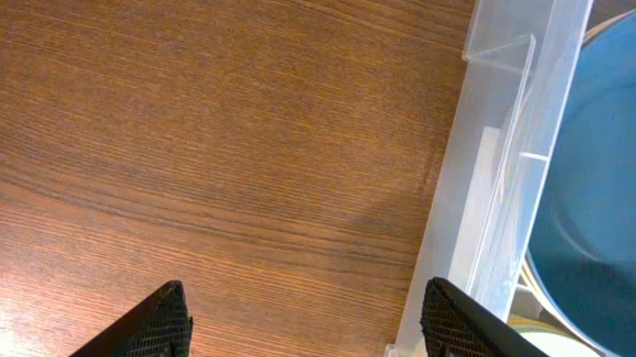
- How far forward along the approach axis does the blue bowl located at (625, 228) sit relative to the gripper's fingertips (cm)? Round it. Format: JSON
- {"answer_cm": 15}
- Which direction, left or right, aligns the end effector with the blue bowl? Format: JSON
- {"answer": "right"}
